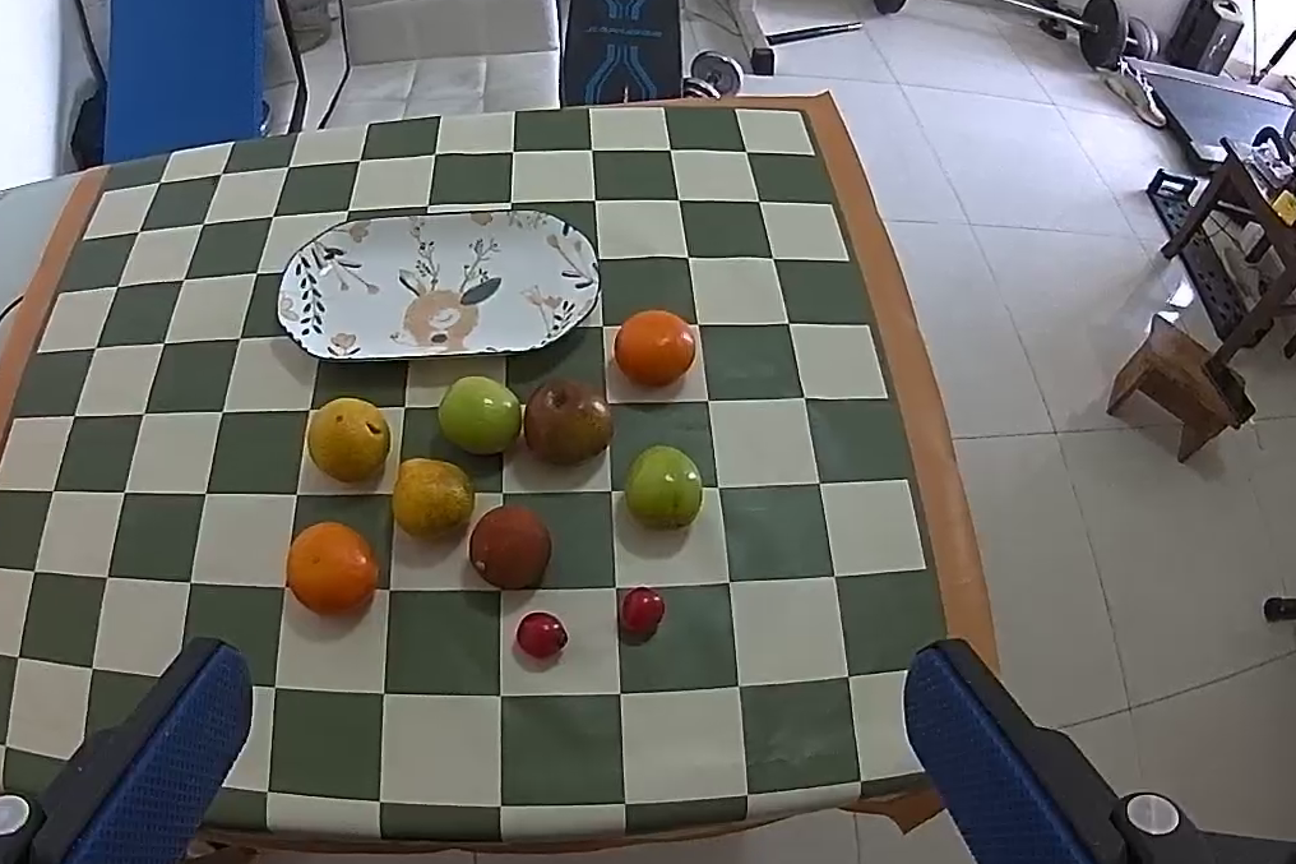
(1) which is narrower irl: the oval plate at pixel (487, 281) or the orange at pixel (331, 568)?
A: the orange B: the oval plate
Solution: A
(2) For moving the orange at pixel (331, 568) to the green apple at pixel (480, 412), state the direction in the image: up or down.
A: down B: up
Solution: B
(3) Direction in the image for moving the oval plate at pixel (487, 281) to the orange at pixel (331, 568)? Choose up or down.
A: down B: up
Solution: A
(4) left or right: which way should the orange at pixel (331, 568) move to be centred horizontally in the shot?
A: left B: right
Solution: B
